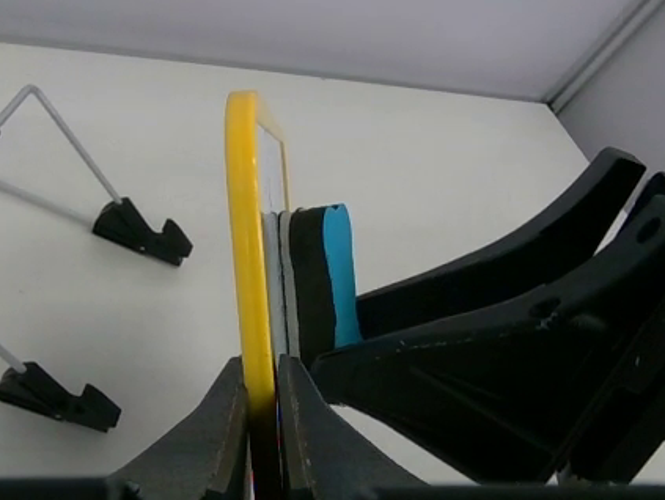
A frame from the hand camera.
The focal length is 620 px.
**Question:** Who's farther from the camera here, the point at x=371, y=214 or the point at x=176, y=310?
**Answer:** The point at x=371, y=214 sits farther back.

**Question:** Seen from the camera, which is farther off, the point at x=131, y=390 or the point at x=453, y=275?
**Answer:** Looks like the point at x=131, y=390.

**Question:** Would you say the point at x=389, y=147 or the point at x=82, y=307 is farther from the camera?
**Answer:** My answer is the point at x=389, y=147.

**Question:** Could you estimate how far the point at x=32, y=264 is from the camera, in m?
**Answer:** 0.412 m, roughly.

**Question:** Could you work out the distance between the point at x=32, y=264 and the point at x=82, y=307, in m?
**Answer:** Approximately 0.047 m.

**Question:** Roughly how far is the point at x=131, y=390 from the point at x=453, y=275 in the actual scene, in m?
**Answer:** That's roughly 0.251 m.

